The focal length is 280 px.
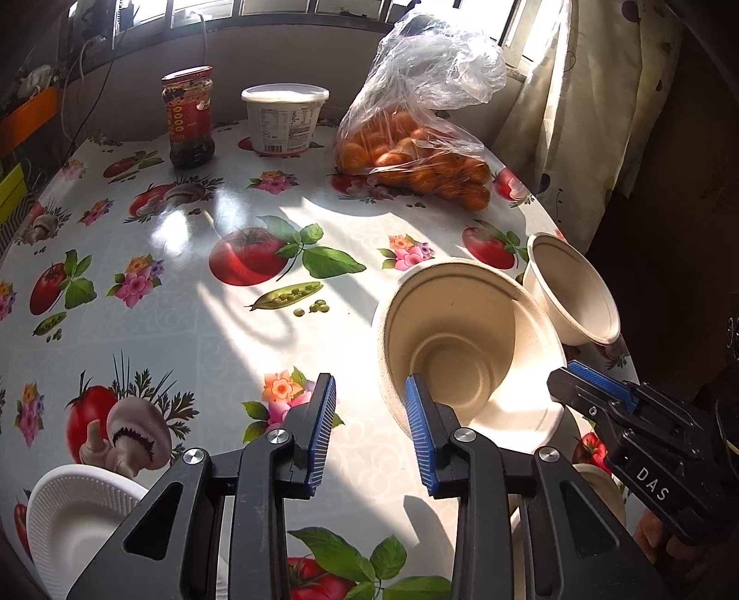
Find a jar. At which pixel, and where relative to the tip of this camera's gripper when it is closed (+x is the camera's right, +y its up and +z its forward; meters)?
(188,118), offset (-0.215, 0.266, 0.102)

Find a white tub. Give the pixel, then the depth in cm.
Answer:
[284, 118], 28.3 cm

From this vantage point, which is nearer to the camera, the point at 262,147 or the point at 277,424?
the point at 277,424

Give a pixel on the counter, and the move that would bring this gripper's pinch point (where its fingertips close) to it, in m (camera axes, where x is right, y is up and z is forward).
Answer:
[194, 323], offset (-0.123, 0.025, 0.045)

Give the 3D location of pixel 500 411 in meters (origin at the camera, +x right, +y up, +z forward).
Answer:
(0.090, -0.069, 0.169)

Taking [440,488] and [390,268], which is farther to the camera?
[390,268]

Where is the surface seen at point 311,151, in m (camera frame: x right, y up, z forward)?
(-0.081, 0.228, 0.357)

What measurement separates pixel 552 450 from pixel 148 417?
207 mm

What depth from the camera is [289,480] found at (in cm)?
6.5

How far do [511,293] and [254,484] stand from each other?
19.3 cm

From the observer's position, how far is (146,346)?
0.512 ft

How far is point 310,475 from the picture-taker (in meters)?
0.07

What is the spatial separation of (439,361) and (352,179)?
24.7 cm

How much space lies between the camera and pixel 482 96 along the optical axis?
0.614ft

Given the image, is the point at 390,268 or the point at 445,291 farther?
the point at 390,268

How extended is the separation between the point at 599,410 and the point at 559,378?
3.6cm

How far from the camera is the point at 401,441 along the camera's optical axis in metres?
0.16

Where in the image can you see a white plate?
(79, 522)

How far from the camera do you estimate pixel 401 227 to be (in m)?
0.28

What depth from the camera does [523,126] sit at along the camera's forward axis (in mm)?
490

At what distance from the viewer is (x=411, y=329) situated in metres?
0.18
